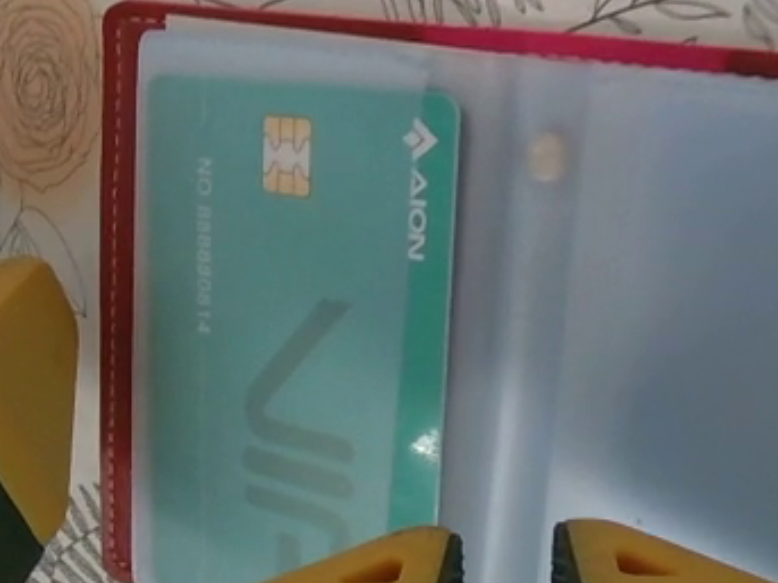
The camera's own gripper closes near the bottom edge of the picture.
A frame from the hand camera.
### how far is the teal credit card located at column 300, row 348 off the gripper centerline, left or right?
left 0.030 m

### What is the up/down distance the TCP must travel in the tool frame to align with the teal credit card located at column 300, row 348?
up 0.001 m

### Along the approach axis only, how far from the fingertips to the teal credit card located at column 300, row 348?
0.041 m

